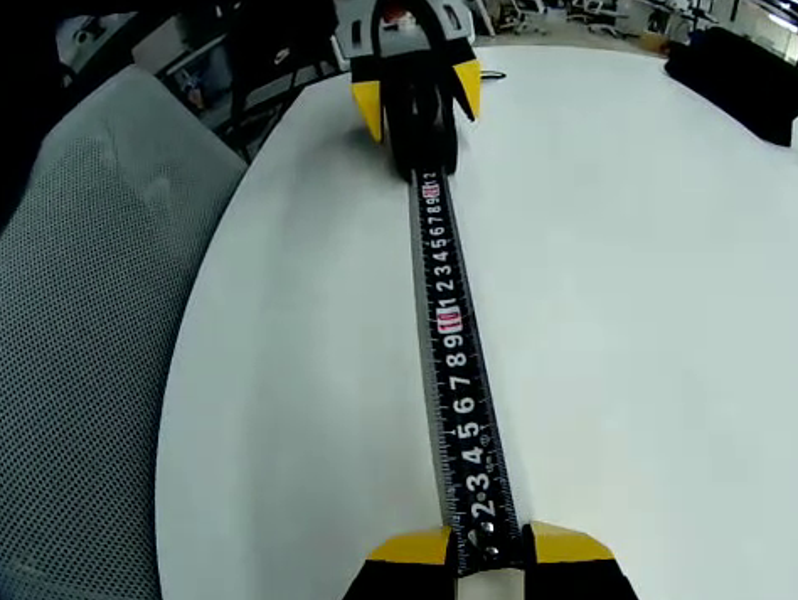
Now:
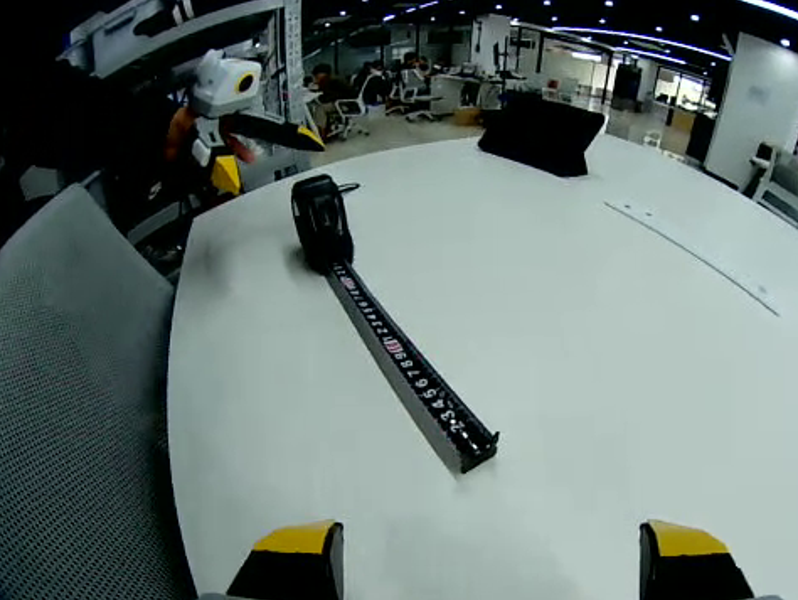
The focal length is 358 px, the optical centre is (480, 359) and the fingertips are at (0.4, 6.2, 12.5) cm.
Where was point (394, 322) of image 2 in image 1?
[467, 277]
